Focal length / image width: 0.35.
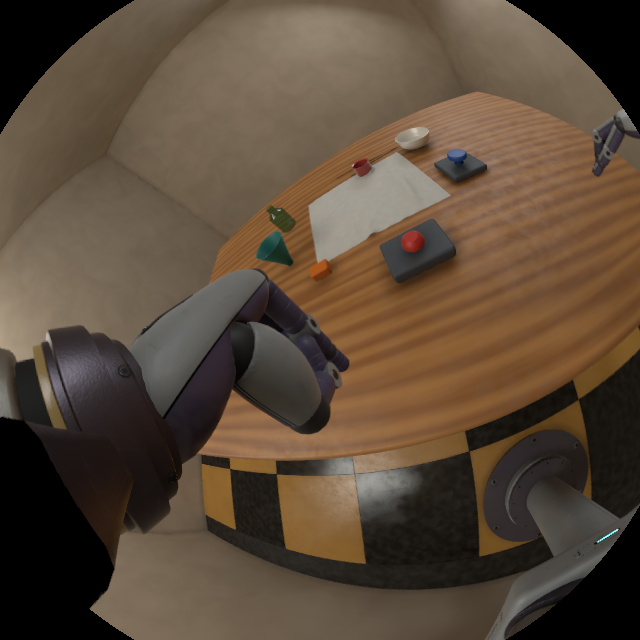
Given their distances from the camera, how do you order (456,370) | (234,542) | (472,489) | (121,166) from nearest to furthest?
(456,370)
(472,489)
(234,542)
(121,166)

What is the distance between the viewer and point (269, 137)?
230.3 cm

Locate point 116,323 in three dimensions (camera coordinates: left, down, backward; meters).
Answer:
(2.090, 0.036, -1.615)

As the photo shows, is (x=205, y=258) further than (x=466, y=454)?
Yes

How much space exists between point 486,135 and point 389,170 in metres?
0.415

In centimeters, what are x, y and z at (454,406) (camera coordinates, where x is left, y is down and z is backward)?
(-21.9, 14.1, -29.9)

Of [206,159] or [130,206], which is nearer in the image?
[130,206]

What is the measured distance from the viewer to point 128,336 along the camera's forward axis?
66.95 inches

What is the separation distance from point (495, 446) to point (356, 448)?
0.819 meters

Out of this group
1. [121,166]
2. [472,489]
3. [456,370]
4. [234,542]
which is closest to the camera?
[456,370]

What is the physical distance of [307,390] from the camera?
0.092 meters

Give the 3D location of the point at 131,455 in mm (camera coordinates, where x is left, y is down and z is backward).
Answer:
(38, 27, -28)

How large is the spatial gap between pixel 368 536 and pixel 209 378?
4.437 feet

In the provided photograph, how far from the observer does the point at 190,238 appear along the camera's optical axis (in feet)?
9.502

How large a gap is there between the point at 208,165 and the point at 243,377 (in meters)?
3.706

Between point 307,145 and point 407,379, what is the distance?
10.995ft

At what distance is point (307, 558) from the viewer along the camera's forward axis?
833mm

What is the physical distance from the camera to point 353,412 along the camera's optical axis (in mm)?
404

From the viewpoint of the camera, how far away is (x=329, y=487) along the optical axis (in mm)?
1022

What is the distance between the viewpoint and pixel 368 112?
2.066 meters

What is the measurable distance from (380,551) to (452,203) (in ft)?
4.968

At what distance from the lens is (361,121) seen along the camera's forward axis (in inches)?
86.26

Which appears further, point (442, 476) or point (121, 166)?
point (121, 166)
